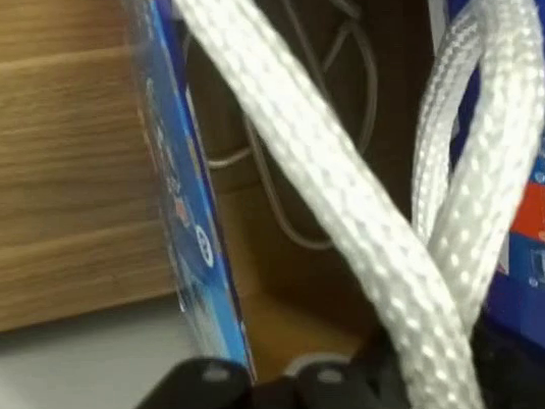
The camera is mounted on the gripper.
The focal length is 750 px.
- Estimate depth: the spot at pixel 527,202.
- 11.9 in or so.
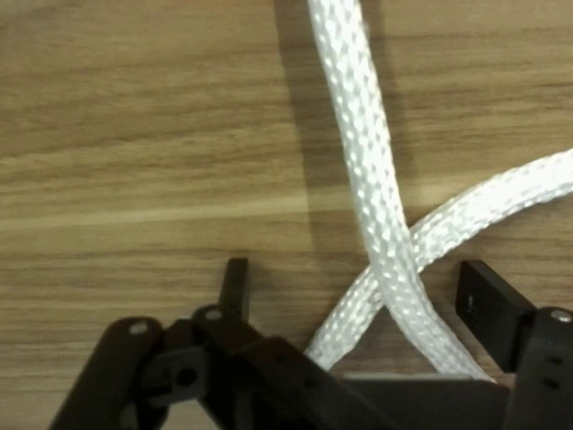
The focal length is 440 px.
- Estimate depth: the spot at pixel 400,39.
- 5.4 in or so.
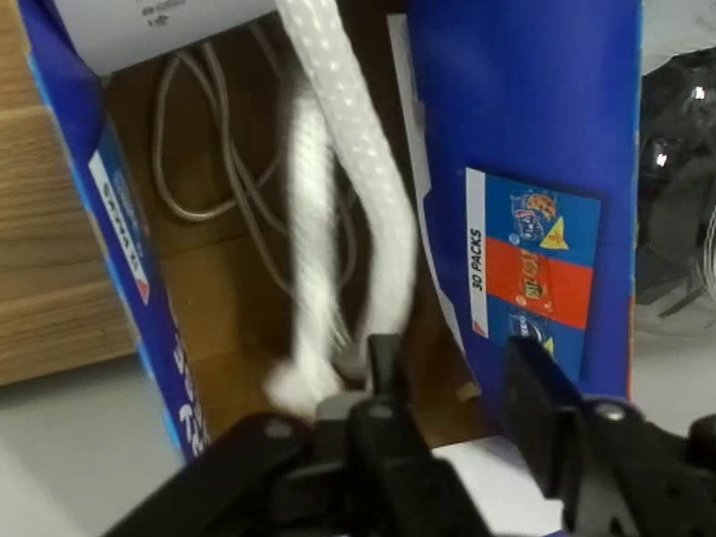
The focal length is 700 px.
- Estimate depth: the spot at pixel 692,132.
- 16.0 in or so.
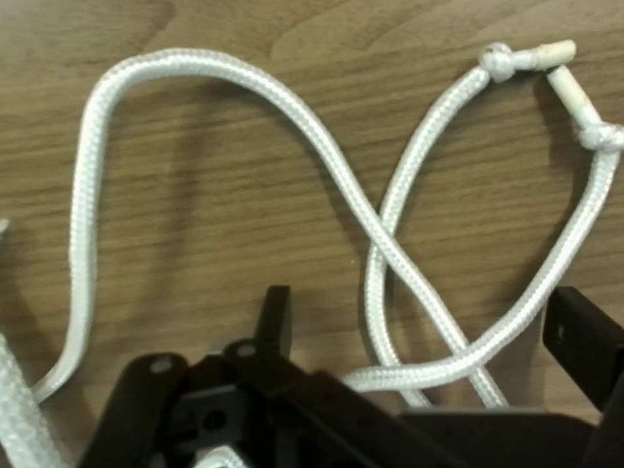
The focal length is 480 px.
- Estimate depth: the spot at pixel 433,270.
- 6.4 in or so.
